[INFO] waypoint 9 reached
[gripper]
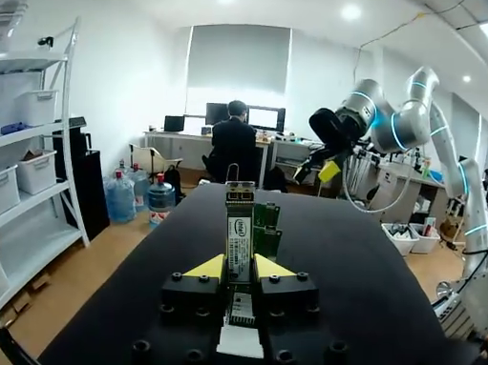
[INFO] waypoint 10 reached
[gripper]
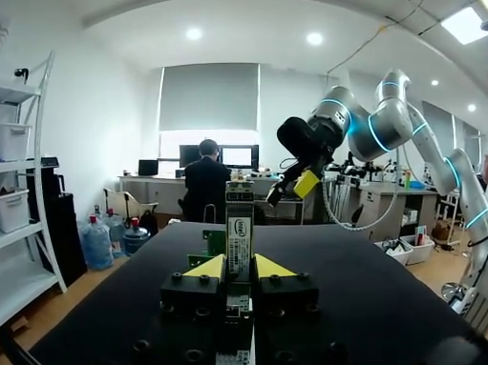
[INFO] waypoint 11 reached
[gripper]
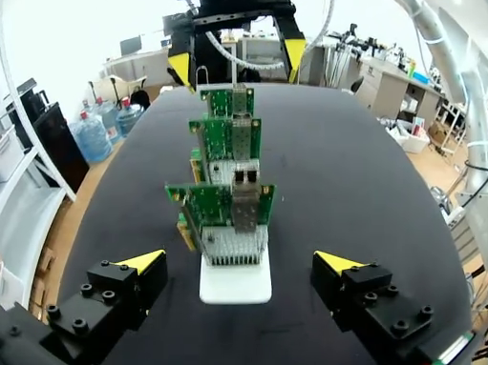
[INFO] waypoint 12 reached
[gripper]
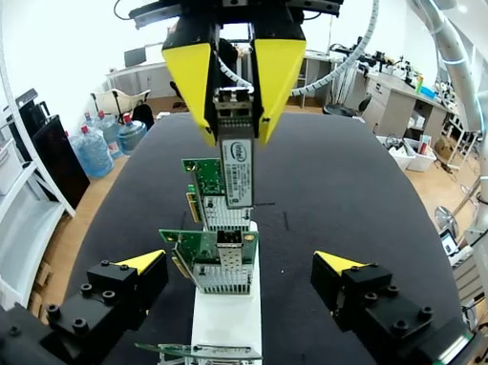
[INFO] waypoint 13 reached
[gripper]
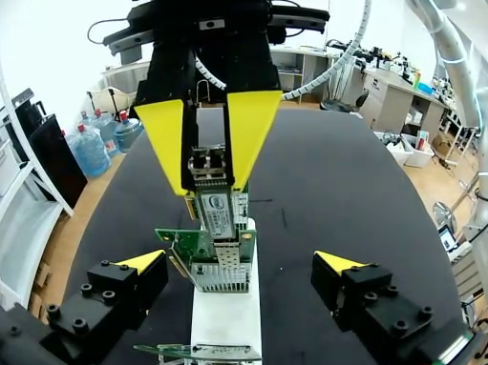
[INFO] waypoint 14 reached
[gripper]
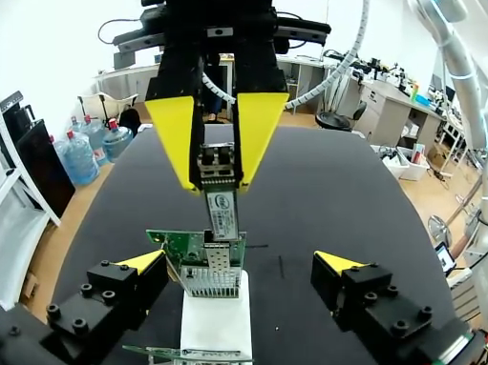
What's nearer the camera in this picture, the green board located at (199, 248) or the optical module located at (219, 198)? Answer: Looks like the optical module.
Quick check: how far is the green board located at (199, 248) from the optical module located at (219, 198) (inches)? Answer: Looks like 1.9 in.
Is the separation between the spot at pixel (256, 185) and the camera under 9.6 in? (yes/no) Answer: No
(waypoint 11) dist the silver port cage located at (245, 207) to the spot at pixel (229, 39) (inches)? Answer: ~93.7 in
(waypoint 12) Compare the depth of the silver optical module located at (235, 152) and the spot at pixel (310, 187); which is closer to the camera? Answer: Should be the silver optical module located at (235, 152).
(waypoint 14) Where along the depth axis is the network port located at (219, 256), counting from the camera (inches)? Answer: That's 5.3 in.
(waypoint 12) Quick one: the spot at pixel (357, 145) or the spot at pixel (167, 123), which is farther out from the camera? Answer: The spot at pixel (167, 123), I'd say.
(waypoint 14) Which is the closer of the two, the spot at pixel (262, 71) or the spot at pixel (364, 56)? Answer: It's the spot at pixel (262, 71).
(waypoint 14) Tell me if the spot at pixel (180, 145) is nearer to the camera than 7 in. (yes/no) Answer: Yes
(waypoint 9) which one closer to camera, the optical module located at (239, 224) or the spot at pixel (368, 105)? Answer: Looks like the optical module located at (239, 224).
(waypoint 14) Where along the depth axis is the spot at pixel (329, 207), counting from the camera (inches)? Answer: Looks like 13.4 in.
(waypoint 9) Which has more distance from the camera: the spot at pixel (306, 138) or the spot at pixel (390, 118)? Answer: The spot at pixel (306, 138) sits farther back.
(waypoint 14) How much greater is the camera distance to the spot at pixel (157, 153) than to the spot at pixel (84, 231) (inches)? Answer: Around 6.8 in deeper.
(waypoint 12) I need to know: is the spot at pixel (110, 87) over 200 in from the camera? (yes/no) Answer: No
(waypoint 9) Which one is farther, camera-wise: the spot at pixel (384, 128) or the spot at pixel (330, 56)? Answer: It's the spot at pixel (330, 56).
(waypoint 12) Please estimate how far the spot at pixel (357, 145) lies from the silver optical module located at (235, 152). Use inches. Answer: Around 19.0 in.
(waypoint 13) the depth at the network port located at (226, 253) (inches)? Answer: The camera is 5.2 in from the network port located at (226, 253).
